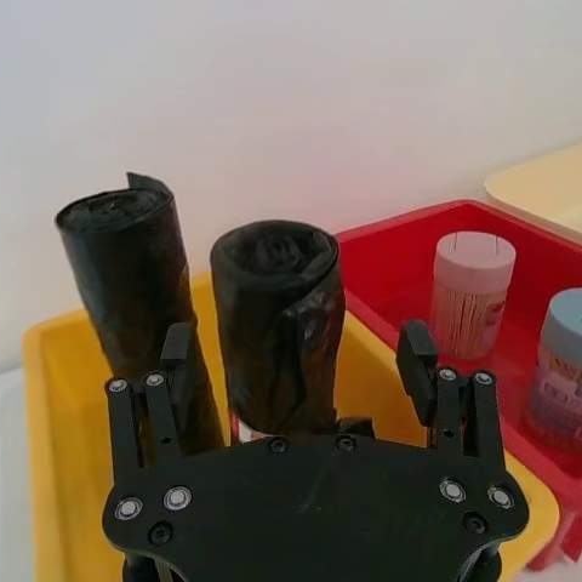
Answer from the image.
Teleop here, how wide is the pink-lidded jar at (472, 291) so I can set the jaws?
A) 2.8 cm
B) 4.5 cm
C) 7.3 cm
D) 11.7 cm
B)

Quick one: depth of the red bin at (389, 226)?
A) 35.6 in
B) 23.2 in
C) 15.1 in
C)

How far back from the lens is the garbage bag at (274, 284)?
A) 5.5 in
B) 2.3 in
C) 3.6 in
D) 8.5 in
A)

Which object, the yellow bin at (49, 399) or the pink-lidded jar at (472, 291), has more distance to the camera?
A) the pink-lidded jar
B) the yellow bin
A)

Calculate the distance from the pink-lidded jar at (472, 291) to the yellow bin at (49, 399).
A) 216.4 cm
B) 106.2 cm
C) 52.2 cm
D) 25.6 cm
D)

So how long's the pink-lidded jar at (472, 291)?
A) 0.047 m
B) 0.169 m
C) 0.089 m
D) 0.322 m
C)

